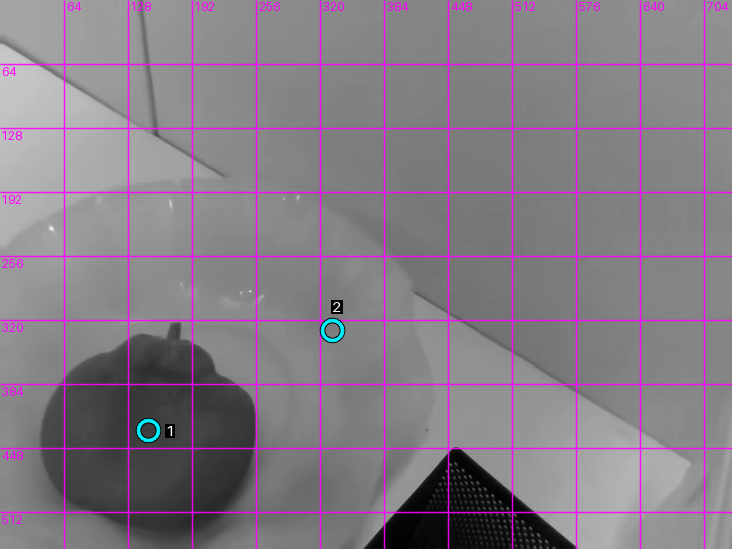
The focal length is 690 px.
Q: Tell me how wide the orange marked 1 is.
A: Roughly 8.5 cm.
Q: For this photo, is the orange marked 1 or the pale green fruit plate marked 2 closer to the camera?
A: The orange.
